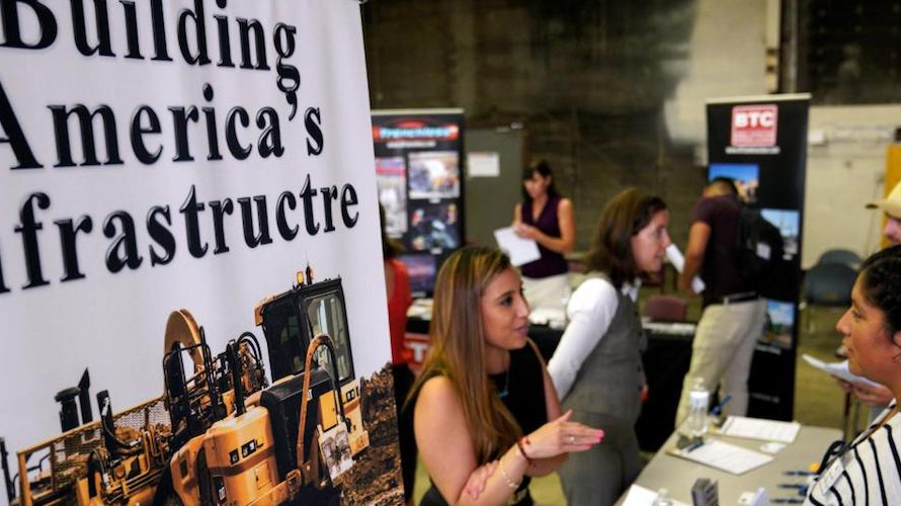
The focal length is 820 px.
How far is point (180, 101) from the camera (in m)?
1.581
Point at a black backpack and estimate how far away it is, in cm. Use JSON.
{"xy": [758, 251], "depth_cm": 439.6}
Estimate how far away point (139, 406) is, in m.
1.532
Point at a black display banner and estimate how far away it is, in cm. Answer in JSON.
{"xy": [781, 201], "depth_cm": 459.5}
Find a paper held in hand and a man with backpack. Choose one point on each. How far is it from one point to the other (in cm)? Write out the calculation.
Paper held in hand: at (837, 370), depth ~ 272.9 cm
Man with backpack: at (724, 294), depth ~ 418.3 cm
Gap across the image ~ 15.4 cm
Depth gap = 418.3 - 272.9 = 145.4 cm
Distance = sqrt(gap across the image**2 + depth gap**2) = sqrt(15.4**2 + 145.4**2) = 146.2 cm
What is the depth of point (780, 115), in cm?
453.6
